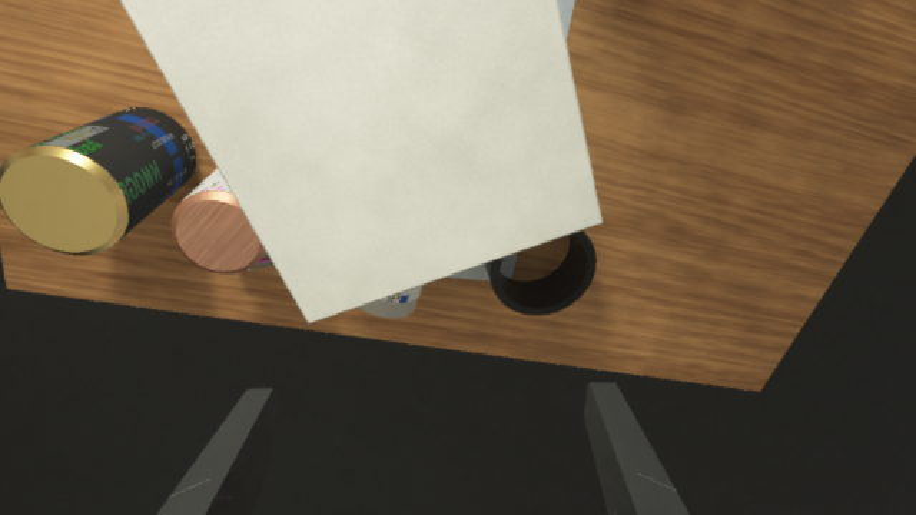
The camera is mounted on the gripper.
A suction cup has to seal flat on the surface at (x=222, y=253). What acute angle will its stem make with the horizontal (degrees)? 90 degrees.
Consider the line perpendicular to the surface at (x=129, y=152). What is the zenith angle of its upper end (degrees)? 90 degrees.
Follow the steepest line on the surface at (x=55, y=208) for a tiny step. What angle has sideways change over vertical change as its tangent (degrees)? 90 degrees.
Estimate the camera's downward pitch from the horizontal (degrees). 62 degrees.
